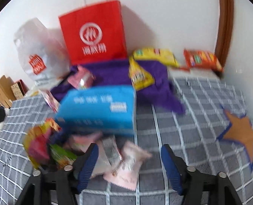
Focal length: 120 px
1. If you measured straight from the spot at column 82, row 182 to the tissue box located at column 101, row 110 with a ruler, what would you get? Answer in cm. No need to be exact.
13 centimeters
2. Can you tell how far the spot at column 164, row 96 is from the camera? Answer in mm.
240 millimeters
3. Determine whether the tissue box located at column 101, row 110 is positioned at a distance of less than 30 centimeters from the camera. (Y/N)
Y
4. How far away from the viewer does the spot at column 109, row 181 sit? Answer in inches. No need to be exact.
6 inches
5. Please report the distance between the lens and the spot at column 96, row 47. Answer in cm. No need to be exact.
39 centimeters
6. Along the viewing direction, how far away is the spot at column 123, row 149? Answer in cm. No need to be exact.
18 centimeters
